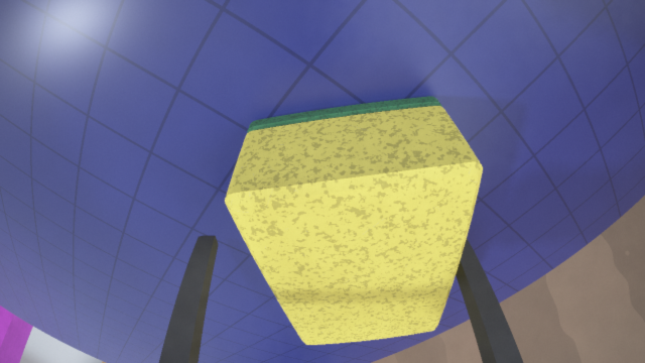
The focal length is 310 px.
Say the depth of the sponge at pixel <357, 215>. Report lengths in inches. 3.0
I'd like the distance from the camera to point <480, 231>. Report lengths in inches. 5.7
Is point <346, 80> farther from the camera than point <543, 350>, or is it the other way around? point <543, 350>
